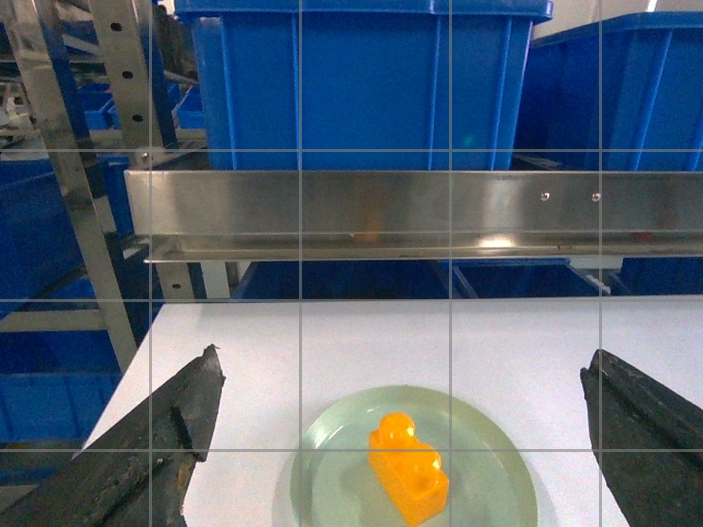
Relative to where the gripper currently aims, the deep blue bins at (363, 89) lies 0.0 centimeters to the left and 0.7 centimeters up.
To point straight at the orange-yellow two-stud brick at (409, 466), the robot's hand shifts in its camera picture down.
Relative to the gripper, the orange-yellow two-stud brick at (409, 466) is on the right.
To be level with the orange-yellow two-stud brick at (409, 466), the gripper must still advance 11.7 centimeters.
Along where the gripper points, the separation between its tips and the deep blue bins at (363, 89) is 38.2 centimeters.
